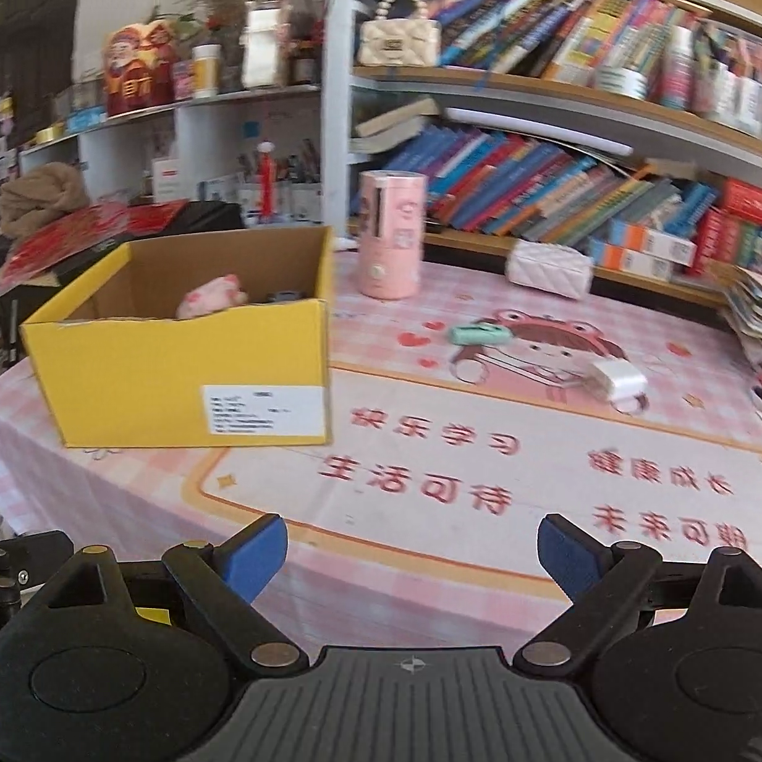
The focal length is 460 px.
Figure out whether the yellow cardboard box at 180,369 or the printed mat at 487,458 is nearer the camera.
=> the yellow cardboard box
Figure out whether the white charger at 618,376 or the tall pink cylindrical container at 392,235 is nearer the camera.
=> the white charger
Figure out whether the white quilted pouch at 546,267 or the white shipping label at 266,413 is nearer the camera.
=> the white shipping label
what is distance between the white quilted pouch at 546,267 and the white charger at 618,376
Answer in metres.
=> 0.271 m
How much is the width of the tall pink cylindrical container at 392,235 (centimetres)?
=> 8.0 cm
